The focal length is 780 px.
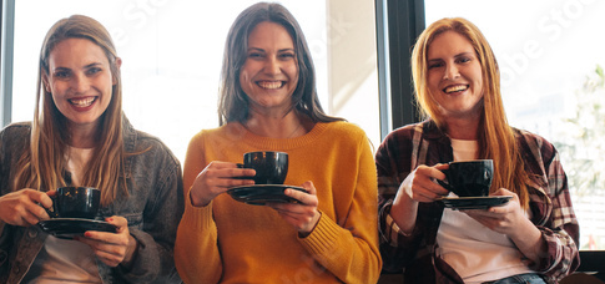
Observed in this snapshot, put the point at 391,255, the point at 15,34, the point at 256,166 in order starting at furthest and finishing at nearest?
the point at 15,34
the point at 391,255
the point at 256,166

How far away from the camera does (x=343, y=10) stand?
2.69 meters

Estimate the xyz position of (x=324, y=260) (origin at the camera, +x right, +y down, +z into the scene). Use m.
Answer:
(0.04, 0.24, 1.61)

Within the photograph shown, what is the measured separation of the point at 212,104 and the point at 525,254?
1.23 m

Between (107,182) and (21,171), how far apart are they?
7.8 inches

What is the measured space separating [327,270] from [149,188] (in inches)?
17.5

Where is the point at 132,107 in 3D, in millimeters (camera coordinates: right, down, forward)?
(-571, -116, 2596)

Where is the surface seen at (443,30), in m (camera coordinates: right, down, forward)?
(0.33, -0.27, 1.95)

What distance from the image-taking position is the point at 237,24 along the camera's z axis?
1.87m

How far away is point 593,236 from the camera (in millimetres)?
2661

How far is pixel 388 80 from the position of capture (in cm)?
250

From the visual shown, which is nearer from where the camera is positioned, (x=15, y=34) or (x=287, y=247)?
(x=287, y=247)

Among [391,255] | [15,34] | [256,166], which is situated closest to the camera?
[256,166]

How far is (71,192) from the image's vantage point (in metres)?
1.41

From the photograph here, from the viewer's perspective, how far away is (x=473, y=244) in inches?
71.1

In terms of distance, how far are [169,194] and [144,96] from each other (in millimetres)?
896

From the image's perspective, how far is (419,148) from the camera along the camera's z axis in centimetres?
192

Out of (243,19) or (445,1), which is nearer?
(243,19)

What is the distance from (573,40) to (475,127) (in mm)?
954

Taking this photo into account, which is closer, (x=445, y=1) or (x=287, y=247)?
(x=287, y=247)

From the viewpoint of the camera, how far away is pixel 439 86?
193 centimetres

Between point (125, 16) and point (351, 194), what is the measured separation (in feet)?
4.11

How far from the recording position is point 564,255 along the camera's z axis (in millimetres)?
1750
